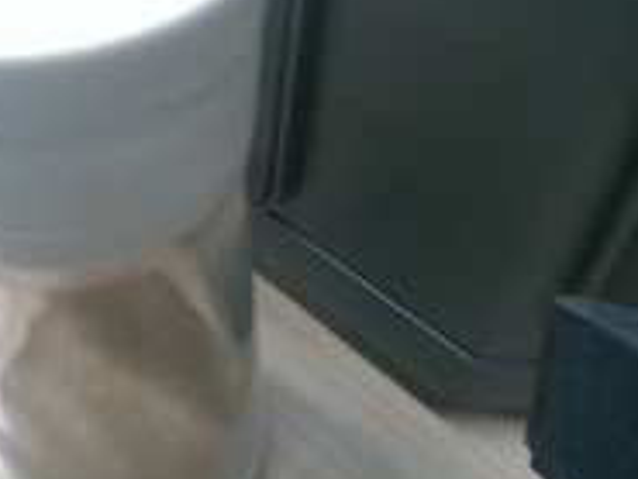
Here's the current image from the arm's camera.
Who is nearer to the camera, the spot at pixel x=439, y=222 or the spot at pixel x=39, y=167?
spot at pixel x=39, y=167
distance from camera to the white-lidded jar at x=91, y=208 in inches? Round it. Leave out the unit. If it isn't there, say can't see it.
3
